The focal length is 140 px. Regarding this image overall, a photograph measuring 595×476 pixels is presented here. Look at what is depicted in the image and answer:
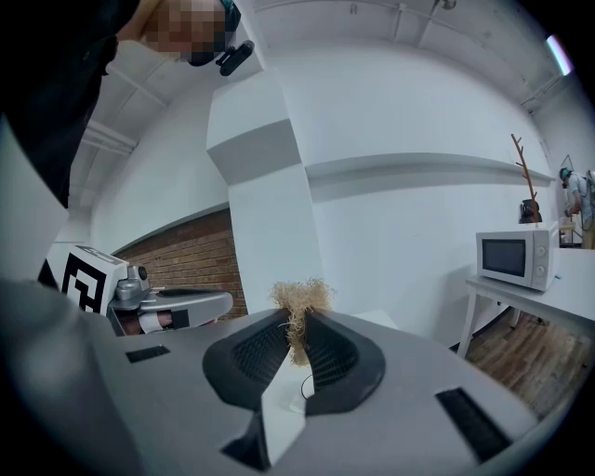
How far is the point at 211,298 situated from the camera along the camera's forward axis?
5.25 inches

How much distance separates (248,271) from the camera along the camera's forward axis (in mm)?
649

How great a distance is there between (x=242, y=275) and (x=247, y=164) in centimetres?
53.6

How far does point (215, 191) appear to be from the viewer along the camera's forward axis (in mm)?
734

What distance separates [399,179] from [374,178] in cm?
16.2

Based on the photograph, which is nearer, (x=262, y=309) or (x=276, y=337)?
(x=276, y=337)

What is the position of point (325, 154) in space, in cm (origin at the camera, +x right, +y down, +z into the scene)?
(13.6, -39.1, 60.7)

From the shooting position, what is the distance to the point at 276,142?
532mm

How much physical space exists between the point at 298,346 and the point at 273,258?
1.768 ft

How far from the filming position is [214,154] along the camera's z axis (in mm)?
540

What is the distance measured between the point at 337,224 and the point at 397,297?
0.571m

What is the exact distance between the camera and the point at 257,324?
2.94 inches

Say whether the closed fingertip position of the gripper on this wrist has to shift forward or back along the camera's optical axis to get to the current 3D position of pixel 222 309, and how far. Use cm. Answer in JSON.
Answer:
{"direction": "forward", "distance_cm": 3.7}

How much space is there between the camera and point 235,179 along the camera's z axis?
648 millimetres

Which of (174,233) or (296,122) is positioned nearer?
(296,122)

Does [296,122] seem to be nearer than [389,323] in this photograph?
No

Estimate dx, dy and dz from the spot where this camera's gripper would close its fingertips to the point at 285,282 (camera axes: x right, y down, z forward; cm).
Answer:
(-4.4, 15.1, 51.0)

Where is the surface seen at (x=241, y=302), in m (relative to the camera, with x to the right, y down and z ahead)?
(-0.374, 0.440, 0.857)

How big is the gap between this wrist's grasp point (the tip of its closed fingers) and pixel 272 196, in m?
0.582

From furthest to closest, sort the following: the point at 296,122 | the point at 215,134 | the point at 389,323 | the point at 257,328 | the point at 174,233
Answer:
1. the point at 174,233
2. the point at 296,122
3. the point at 215,134
4. the point at 389,323
5. the point at 257,328

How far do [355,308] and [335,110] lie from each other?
3.688 feet

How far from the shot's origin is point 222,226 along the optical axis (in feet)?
2.897

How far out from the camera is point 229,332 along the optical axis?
6.3 centimetres

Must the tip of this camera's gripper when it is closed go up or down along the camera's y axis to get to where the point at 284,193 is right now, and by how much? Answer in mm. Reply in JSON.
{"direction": "up", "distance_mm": 248}

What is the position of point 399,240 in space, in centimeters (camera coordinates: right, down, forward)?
(57.9, 1.9, 69.6)

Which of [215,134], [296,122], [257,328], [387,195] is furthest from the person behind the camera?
[387,195]

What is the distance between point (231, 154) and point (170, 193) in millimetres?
683
